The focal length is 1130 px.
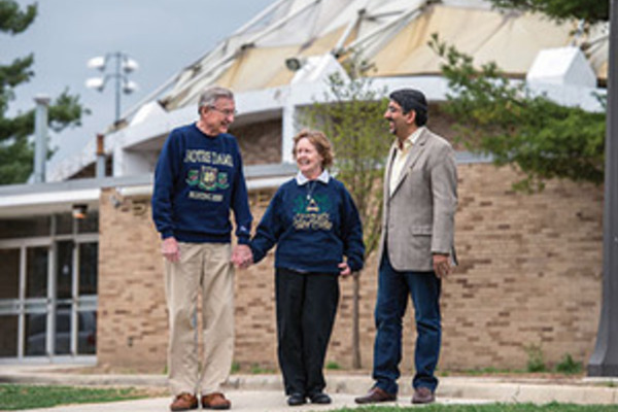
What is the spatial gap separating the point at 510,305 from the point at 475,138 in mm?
2667

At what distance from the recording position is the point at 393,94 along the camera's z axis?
7359 millimetres

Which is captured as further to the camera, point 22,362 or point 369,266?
point 22,362

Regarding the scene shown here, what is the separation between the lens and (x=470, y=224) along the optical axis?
1692cm

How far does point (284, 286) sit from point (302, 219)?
0.46m

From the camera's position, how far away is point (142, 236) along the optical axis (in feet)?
65.4

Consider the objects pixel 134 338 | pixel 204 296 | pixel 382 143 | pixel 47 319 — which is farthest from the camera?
pixel 47 319

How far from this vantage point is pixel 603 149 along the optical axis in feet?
45.3

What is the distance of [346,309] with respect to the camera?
1777 centimetres

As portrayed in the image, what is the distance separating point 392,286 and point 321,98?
1510 centimetres

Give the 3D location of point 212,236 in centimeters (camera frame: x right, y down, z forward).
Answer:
(-62, 20, 729)

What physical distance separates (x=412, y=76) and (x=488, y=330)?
23.5ft

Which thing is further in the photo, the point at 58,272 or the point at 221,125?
the point at 58,272

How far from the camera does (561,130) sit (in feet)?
45.2

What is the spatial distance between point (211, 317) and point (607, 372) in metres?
4.28

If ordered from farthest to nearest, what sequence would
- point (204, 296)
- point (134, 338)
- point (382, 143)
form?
1. point (134, 338)
2. point (382, 143)
3. point (204, 296)

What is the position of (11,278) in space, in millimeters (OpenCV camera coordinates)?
(-6371, 1557, 24156)

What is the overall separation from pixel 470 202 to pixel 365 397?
33.0ft

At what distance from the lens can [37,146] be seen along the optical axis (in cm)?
2677

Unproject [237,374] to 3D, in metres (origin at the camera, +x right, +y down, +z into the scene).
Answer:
(-1.02, 2.40, 16.06)

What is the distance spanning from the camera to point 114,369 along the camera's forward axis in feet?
61.3

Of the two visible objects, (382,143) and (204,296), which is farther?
(382,143)

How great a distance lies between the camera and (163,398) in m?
8.55
